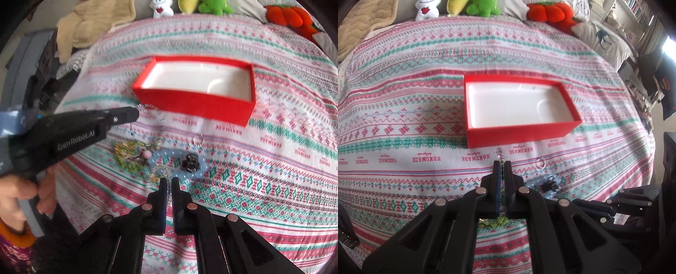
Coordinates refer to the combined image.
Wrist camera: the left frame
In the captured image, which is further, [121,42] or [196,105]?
[121,42]

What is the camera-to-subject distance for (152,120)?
0.683 ft

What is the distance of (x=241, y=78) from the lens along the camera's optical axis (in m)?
0.157

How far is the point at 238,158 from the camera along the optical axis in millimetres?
154

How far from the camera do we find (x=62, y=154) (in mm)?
91

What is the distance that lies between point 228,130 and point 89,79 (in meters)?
0.406

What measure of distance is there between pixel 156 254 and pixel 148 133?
176mm

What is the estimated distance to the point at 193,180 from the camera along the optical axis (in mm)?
160

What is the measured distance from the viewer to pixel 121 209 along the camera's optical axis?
162 mm

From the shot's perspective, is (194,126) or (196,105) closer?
(196,105)

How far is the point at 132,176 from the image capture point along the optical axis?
0.178 m

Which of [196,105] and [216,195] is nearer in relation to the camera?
[216,195]

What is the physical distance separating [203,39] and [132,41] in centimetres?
27.6

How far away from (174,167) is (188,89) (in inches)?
4.46

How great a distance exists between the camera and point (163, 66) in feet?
0.656

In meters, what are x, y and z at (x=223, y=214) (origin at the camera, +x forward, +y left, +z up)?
(0.132, -0.065, -0.079)

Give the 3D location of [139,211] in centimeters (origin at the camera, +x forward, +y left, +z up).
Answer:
(7.3, 1.9, -4.0)
